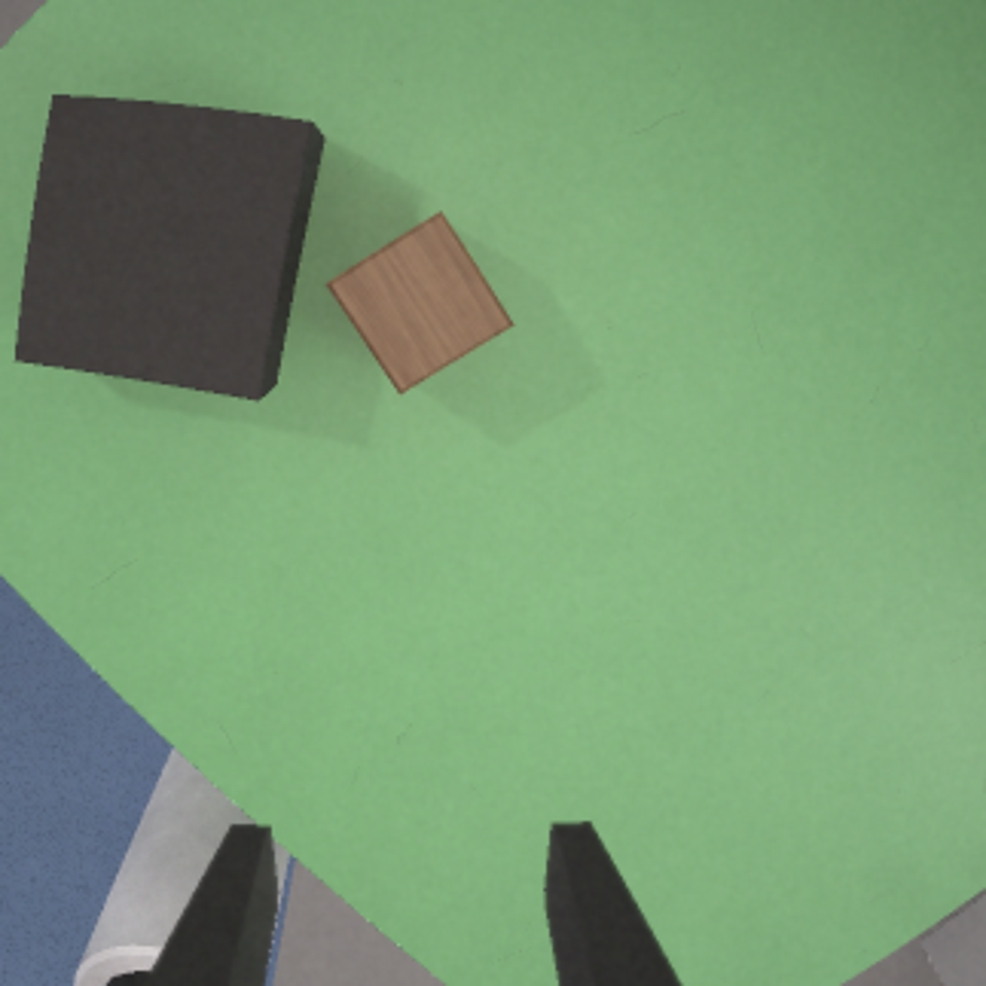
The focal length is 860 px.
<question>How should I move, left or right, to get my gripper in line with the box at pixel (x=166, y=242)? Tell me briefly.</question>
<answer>Left!</answer>
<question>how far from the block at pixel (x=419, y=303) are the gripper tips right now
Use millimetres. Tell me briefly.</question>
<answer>My estimate: 167 mm.</answer>
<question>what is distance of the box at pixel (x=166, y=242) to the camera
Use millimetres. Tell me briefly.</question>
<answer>I'd estimate 217 mm.</answer>
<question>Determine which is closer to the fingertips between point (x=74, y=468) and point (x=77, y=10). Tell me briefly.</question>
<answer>Should be point (x=74, y=468).</answer>
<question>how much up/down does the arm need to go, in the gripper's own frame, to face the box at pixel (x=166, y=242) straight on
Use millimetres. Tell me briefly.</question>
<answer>Estimate: 77 mm up.</answer>
